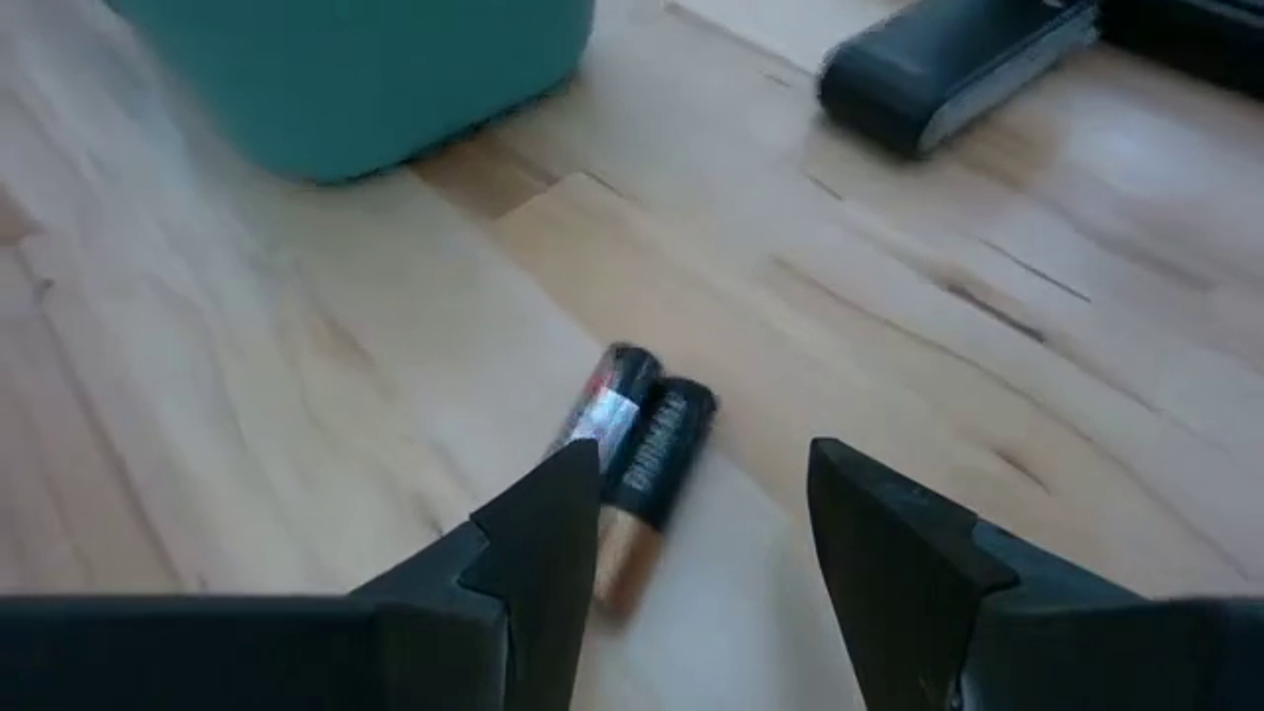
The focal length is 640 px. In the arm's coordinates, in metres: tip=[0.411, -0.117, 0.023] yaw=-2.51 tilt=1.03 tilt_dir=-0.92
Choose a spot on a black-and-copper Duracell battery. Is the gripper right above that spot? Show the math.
Black-and-copper Duracell battery: pixel (668, 437)
Where the gripper would land: (697, 534)
Error right in the image ~ -0.005 m
Error up in the image ~ 0.015 m
Image right, in the arm's axes = (cos(yaw), sin(yaw)) = (cos(-2.51), sin(-2.51)) = (-0.807, -0.590)
Image up, in the arm's axes = (-sin(yaw), cos(yaw)) = (0.590, -0.807)
Move = error right * image right + error up * image up = -0.005 * (-0.807, -0.590) + 0.015 * (0.590, -0.807) = (0.013, -0.009) m
New position = tip + move = (0.411, -0.117) + (0.013, -0.009) = (0.424, -0.126) m
Distance to move = sqrt(0.013**2 + (-0.009)**2) = 0.016 m
Lined up (within 0.02 m)? 0.016 < 0.02, so yes
